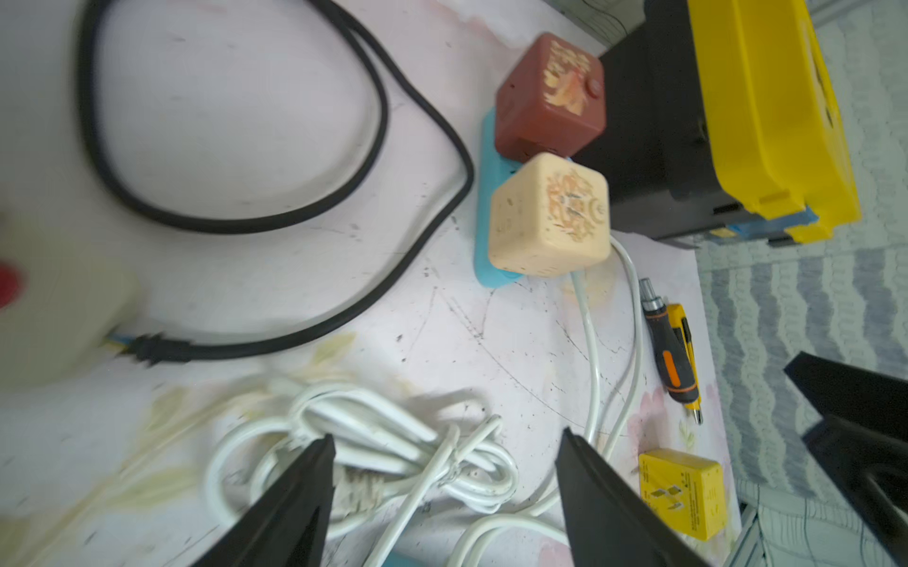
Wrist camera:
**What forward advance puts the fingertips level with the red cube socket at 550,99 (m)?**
Roughly 0.163 m.

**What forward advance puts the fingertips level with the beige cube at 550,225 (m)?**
Roughly 0.111 m.

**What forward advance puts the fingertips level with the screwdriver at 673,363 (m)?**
Roughly 0.243 m.

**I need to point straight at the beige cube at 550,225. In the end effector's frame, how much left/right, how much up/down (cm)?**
Right: 5.8 cm and up: 3.0 cm.

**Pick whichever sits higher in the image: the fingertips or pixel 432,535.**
The fingertips.

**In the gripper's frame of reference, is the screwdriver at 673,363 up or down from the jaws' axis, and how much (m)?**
Down: 0.180 m.

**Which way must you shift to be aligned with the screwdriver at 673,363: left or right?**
Right.

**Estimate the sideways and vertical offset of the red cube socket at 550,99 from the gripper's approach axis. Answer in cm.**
Right: 6.4 cm and up: 9.1 cm.

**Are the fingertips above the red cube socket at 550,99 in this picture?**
No.

